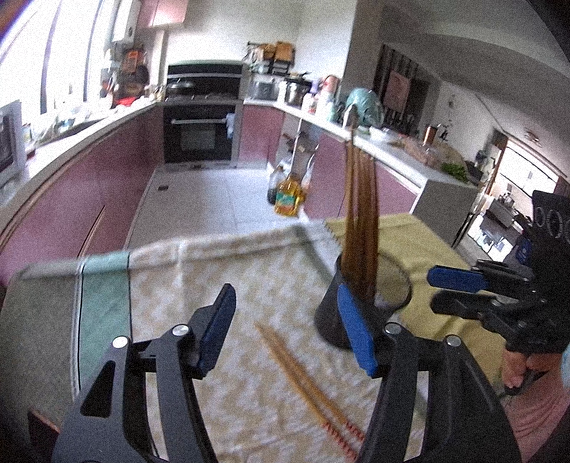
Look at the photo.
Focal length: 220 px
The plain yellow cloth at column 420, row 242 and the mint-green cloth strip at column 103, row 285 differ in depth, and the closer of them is the mint-green cloth strip.
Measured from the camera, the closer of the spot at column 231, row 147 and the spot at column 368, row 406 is the spot at column 368, row 406.
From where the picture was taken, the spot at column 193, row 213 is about 160 cm away.
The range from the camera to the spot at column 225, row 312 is 10 cm.
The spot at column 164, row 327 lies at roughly 21 cm from the camera.
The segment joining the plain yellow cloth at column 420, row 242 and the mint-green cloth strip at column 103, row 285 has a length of 61 cm.
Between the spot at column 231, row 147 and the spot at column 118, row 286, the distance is 223 cm.
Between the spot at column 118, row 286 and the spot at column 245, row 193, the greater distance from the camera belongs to the spot at column 245, row 193.
